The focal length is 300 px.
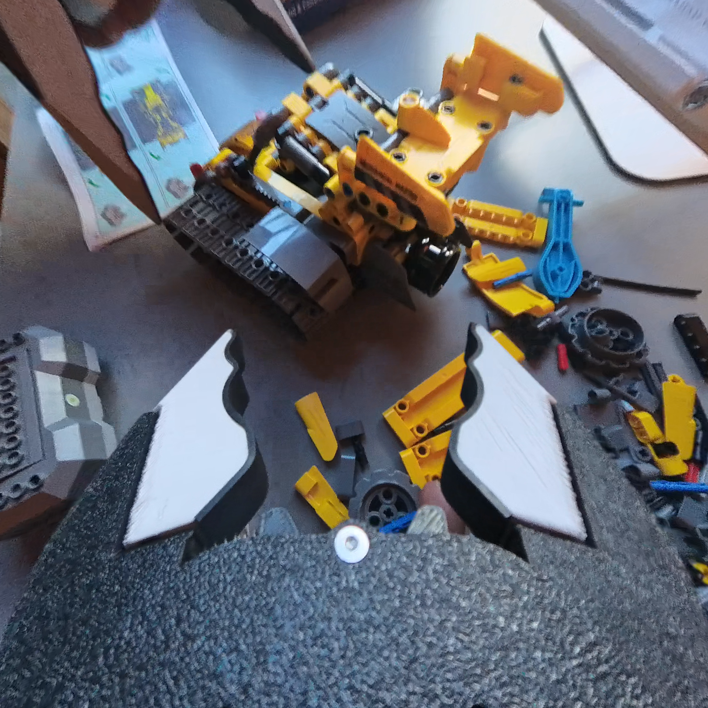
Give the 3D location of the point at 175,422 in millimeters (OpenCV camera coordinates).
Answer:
(-48, 18, 80)

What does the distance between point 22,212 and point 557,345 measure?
1.382 ft

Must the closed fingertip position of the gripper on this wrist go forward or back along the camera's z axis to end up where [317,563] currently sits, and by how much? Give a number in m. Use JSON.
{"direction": "back", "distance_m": 0.104}

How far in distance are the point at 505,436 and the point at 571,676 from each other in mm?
45

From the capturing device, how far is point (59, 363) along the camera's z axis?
159 mm

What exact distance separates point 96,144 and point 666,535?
1.117 ft

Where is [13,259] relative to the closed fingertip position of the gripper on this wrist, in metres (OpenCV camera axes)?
(-0.265, -0.060, 0.078)

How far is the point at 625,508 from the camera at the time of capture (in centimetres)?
6.1

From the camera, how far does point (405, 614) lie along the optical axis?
0.043 metres

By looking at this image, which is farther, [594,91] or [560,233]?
[594,91]

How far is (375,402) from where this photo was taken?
0.586ft

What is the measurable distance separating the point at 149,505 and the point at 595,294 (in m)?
0.249

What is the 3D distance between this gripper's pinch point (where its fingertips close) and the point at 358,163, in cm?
7.1

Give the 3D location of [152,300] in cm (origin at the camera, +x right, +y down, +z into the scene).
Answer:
(-14.4, -3.8, 21.2)

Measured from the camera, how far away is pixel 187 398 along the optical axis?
0.291 ft

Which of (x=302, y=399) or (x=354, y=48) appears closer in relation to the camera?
(x=302, y=399)

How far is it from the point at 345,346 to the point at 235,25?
396 mm

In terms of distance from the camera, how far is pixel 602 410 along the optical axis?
16.5cm

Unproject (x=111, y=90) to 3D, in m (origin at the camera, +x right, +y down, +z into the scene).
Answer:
(-0.235, -0.256, 0.288)

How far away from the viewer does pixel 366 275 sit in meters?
0.175

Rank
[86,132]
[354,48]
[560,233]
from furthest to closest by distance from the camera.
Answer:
1. [354,48]
2. [560,233]
3. [86,132]

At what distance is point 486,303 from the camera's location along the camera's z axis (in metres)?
0.196

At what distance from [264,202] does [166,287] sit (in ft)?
0.340

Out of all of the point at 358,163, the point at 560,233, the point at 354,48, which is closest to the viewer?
the point at 358,163

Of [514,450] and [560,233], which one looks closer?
[514,450]

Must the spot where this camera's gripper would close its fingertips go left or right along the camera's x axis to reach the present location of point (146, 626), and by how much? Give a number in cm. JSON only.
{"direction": "left", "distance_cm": 2.9}

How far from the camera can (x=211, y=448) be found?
73 millimetres
